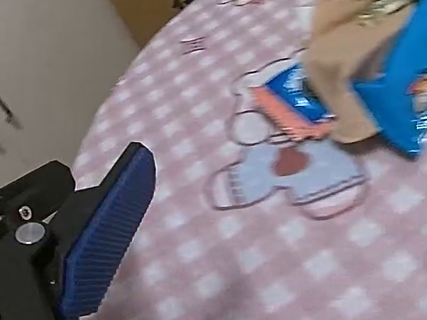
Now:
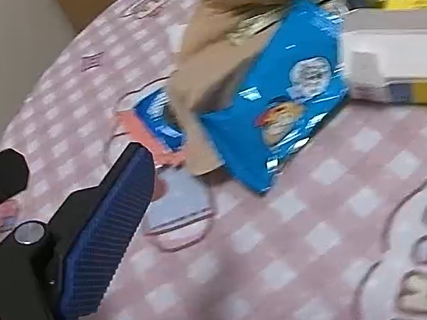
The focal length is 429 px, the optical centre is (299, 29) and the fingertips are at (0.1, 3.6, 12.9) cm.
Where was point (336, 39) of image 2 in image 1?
out of view
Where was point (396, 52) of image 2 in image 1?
out of view
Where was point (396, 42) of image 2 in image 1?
out of view
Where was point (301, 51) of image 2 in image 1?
out of view
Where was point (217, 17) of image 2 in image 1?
[343, 0]
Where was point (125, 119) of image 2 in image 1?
[257, 95]
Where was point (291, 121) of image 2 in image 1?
out of view
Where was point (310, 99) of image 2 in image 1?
out of view
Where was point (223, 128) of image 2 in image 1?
[377, 97]
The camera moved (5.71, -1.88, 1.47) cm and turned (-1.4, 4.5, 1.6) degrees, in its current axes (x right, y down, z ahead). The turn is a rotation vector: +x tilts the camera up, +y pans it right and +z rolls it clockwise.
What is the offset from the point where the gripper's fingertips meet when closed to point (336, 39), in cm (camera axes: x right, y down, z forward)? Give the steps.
Same point in image 1: out of view, so can't triangulate
Depth by eye ≈ 21.4 cm
Right of the camera = (x - centre x) · depth / focal length = (336 - 299) · 21.4 / 429 = 1.8 cm
Down from the camera = (y - centre y) · depth / focal length = (39 - 29) · 21.4 / 429 = 0.5 cm
From the fingertips = (right, down, depth) - fingertips = (1.8, 0.5, 21.4) - (0.1, 3.6, 12.9) = (1.7, -3.1, 8.5) cm
Is that point where the fingertips would close? no
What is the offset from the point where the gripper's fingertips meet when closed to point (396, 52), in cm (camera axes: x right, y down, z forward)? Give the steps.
Same point in image 1: out of view, so can't triangulate
Depth by eye ≈ 18.2 cm
Right of the camera = (x - centre x) · depth / focal length = (396 - 299) · 18.2 / 429 = 4.1 cm
Down from the camera = (y - centre y) · depth / focal length = (52 - 29) · 18.2 / 429 = 1.0 cm
From the fingertips = (right, down, depth) - fingertips = (4.1, 1.0, 18.2) - (0.1, 3.6, 12.9) = (4.0, -2.6, 5.3) cm
Is that point where the fingertips would close? no
